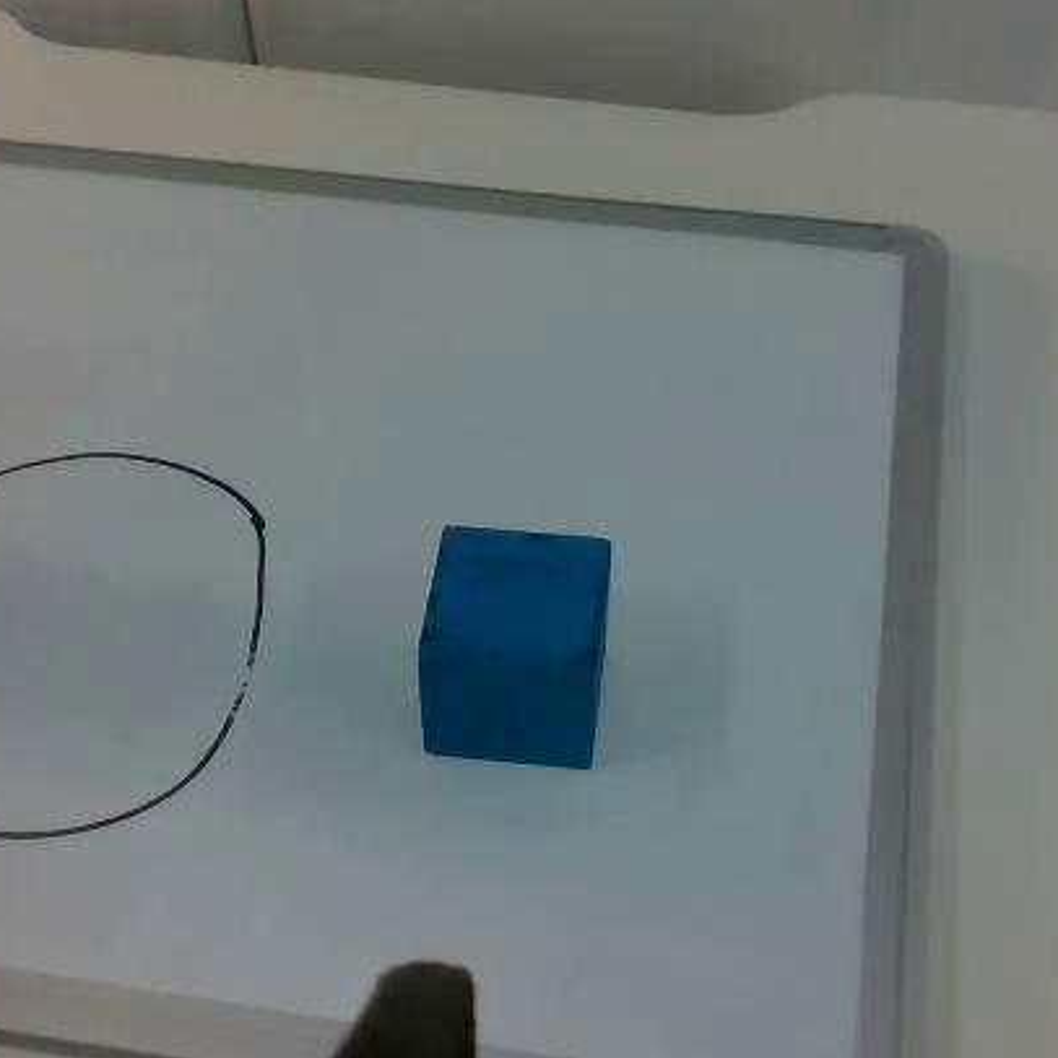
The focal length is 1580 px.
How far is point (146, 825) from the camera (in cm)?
45.9
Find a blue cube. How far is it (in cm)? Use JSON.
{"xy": [521, 601], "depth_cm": 44.4}
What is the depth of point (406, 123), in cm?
71.3
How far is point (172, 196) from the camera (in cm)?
66.6
